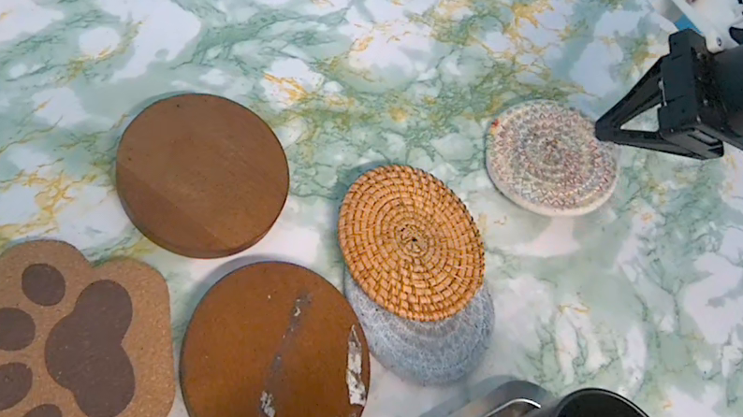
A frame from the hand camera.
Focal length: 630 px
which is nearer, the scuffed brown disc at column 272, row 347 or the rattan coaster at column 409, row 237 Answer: The scuffed brown disc.
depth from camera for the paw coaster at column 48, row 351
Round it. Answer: Approximately 32 cm.
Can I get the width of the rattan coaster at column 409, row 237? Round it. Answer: Roughly 11 cm.
